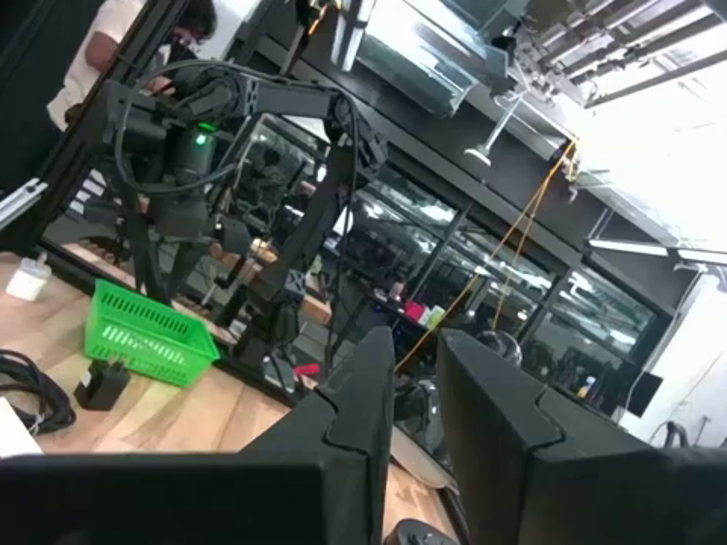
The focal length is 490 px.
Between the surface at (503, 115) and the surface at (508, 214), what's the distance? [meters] My estimate is 0.844 m.
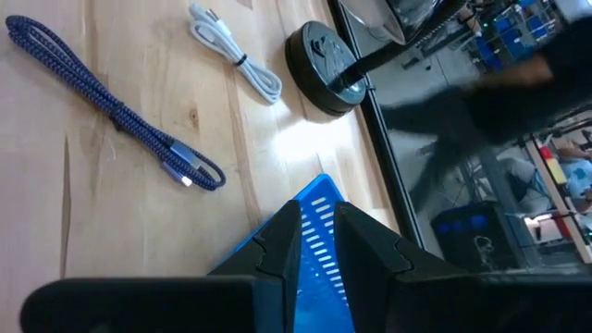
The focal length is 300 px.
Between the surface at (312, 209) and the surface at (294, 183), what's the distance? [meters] My estimate is 0.061 m.
